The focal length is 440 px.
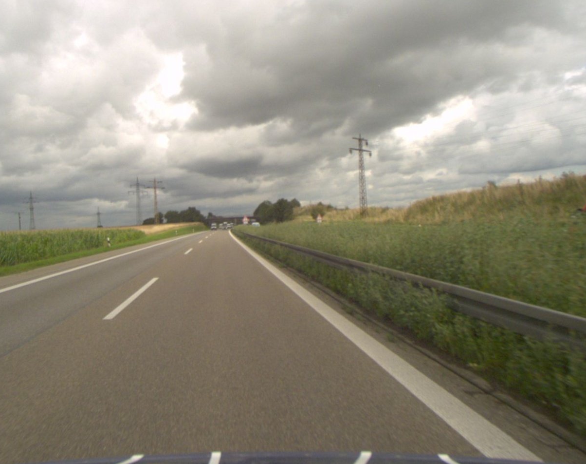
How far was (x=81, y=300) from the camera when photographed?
32.2 ft

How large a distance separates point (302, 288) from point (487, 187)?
46.0 metres

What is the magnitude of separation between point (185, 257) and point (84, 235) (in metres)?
22.4

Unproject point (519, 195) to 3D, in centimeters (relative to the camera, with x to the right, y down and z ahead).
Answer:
(1954, -322, 4352)

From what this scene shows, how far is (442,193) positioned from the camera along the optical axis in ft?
196

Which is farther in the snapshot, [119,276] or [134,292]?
[119,276]

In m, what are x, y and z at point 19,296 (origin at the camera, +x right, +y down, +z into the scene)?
(-7.07, 1.67, 10.42)

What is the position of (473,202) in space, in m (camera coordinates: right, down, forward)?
(17.74, -3.02, 48.96)

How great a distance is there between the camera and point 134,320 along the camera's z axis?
758 cm

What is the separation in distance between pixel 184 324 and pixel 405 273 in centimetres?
362

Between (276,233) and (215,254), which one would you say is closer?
(276,233)

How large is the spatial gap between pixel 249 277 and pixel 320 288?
2.94m

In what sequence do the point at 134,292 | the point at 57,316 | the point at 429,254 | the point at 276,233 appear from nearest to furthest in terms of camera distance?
the point at 429,254, the point at 57,316, the point at 134,292, the point at 276,233

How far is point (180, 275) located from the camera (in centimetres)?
1469

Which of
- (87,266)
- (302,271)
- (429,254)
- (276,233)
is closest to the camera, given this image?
(429,254)

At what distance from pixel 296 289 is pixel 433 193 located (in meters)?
55.3

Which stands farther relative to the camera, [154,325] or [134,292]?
[134,292]

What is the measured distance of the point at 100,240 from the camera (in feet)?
139

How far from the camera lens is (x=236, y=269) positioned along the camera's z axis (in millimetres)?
15803

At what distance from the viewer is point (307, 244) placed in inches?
552

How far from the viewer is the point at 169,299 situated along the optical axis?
9.81m

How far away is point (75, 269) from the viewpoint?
55.9 ft

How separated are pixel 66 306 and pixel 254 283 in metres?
4.95
